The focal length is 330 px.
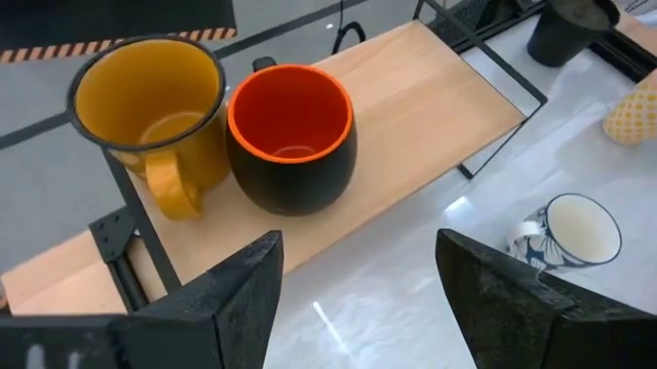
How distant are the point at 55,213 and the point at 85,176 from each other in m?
0.177

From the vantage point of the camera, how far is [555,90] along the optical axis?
0.607 meters

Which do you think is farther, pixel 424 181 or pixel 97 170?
pixel 97 170

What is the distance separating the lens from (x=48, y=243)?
1.235 m

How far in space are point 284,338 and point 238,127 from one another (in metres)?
0.275

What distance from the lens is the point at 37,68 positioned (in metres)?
1.603

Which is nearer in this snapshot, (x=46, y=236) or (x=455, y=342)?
(x=455, y=342)

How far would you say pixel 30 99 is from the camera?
151.6 cm

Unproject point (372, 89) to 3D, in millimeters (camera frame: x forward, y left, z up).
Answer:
(380, -47, 112)

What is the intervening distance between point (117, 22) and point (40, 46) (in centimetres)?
38.0

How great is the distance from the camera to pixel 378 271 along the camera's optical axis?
1.440 ft

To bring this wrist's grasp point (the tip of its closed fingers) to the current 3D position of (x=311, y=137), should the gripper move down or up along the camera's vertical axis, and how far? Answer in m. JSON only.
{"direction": "up", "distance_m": 0.062}

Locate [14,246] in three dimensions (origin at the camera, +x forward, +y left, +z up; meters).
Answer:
(1.224, 1.178, -0.219)

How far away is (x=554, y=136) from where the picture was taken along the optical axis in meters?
0.558

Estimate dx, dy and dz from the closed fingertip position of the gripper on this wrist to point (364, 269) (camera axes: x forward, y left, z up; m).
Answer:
(0.329, -0.034, -0.088)

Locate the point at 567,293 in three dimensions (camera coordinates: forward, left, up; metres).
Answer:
(0.063, -0.045, -0.020)

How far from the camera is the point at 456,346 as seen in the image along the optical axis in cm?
40.3

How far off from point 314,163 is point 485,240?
1.163 feet

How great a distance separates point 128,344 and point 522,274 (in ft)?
0.237

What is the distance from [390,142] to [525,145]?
1.069 ft

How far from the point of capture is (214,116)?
0.239 metres

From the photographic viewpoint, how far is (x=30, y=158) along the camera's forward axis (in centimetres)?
138.7

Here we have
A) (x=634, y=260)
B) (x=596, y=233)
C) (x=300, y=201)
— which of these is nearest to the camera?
(x=300, y=201)

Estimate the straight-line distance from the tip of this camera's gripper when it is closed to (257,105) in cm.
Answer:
17.4

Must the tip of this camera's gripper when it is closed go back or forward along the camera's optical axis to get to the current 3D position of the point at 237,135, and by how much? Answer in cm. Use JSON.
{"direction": "forward", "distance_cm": 9.8}

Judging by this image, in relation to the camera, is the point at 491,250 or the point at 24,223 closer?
the point at 491,250

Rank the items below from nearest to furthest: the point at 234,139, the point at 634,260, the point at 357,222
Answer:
1. the point at 234,139
2. the point at 357,222
3. the point at 634,260
